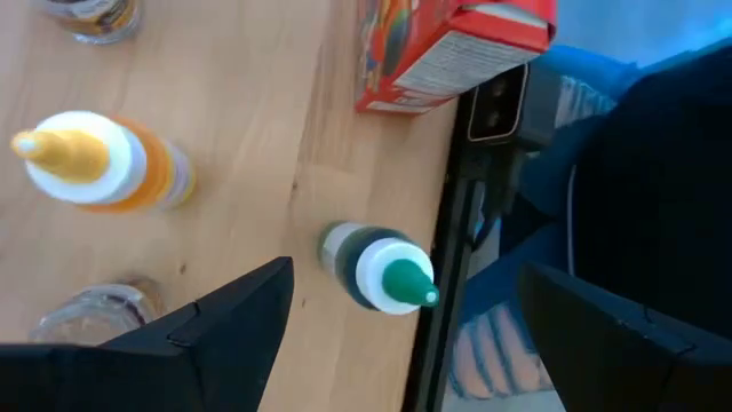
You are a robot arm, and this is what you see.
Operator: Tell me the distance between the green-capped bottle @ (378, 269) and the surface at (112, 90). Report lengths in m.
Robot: 0.17 m or so.
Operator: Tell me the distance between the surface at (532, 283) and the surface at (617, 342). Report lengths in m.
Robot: 0.03 m or so.
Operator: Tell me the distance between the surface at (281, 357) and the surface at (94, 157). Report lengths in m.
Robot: 0.16 m or so.
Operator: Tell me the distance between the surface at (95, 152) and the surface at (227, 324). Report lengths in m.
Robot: 0.07 m or so.
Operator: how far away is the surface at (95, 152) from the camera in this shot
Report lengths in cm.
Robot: The depth is 10 cm.
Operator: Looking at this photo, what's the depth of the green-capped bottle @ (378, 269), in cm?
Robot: The depth is 14 cm.
